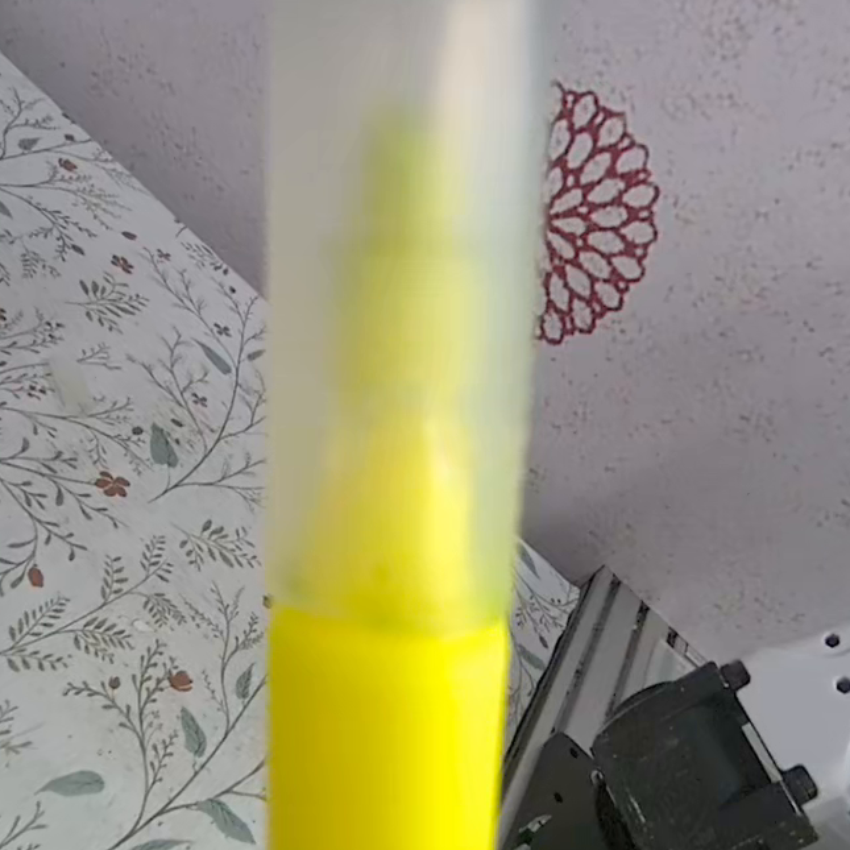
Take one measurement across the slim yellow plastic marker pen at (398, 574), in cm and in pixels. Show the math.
True size ≈ 1.5 cm
Edges: (268, 567), (511, 581)
Apparent size = √((511 − 268)² + (581 − 567)²) = 243 px
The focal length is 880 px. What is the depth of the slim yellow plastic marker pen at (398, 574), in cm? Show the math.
Depth = focal length × true size ÷ apparent size = 880 × 1.5 ÷ 243 = 5.4 cm
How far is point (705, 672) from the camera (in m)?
0.381
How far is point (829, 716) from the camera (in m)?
0.350
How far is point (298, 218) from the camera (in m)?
0.049
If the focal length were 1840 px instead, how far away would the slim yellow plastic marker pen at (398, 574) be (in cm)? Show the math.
Depth = focal length × true size ÷ apparent size = 1840 × 1.5 ÷ 243 = 11.4 cm
